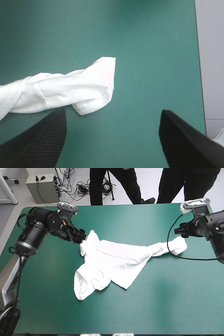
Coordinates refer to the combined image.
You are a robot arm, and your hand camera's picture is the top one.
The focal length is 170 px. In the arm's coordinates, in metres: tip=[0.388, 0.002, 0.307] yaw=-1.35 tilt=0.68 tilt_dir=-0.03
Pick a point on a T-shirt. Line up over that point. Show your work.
T-shirt: at (70, 90)
Where the gripper would land: (88, 124)
Offset right in the image ~ -0.039 m
Offset up in the image ~ 0.059 m
Image right, in the arm's axes = (cos(yaw), sin(yaw)) = (cos(-1.35), sin(-1.35)) = (0.219, -0.976)
Image up, in the arm's axes = (-sin(yaw), cos(yaw)) = (0.976, 0.219)
Move = offset right * image right + offset up * image up = -0.039 * (0.219, -0.976) + 0.059 * (0.976, 0.219) = (0.049, 0.051) m
Goal = tip + move = (0.388, 0.002) + (0.049, 0.051) = (0.437, 0.053) m
Distance to move = sqrt(0.049**2 + 0.051**2) = 0.071 m
Lined up already (within 0.02 m)? 0.071 >= 0.02, so no
